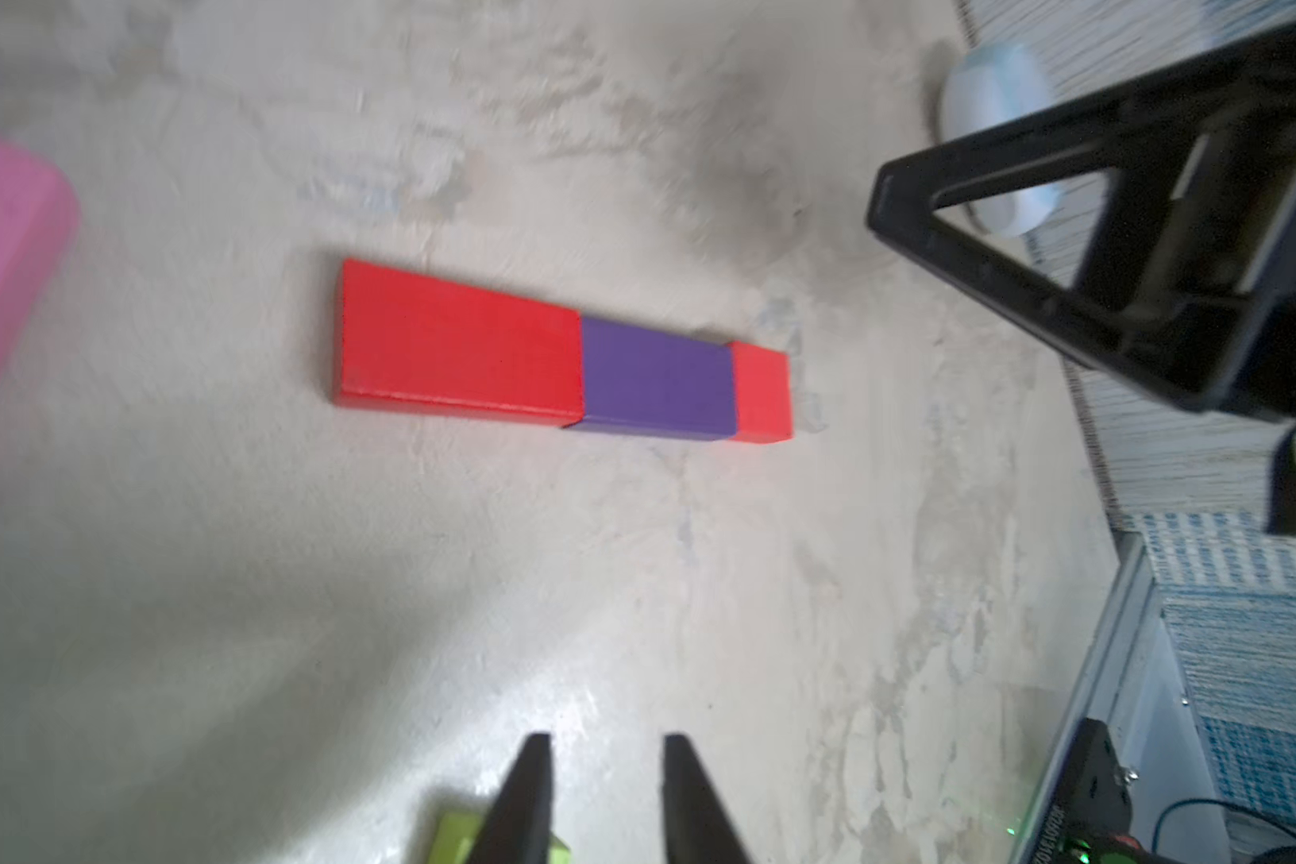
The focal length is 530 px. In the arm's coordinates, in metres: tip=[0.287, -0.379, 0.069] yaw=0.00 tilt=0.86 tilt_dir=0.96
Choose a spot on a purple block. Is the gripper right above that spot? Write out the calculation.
Purple block: at (657, 379)
Spot straight below the gripper: (511, 709)
Error right in the picture ≈ 0.036 m
Error up in the picture ≈ 0.084 m
Picture right, in the arm's axes = (cos(yaw), sin(yaw)) = (cos(0.00), sin(0.00)) = (1.000, 0.000)
Picture up, in the arm's axes = (-sin(yaw), cos(yaw)) = (0.000, 1.000)
Move = error right · picture right + error up · picture up = 0.036 · (1.000, 0.000) + 0.084 · (0.000, 1.000) = (0.036, 0.084) m
Goal = tip + move = (0.287, -0.379) + (0.036, 0.084) = (0.323, -0.295) m
Distance to move = √(0.036² + 0.084²) = 0.091 m
Lined up (within 0.02 m)? 0.091 ≥ 0.02, so no
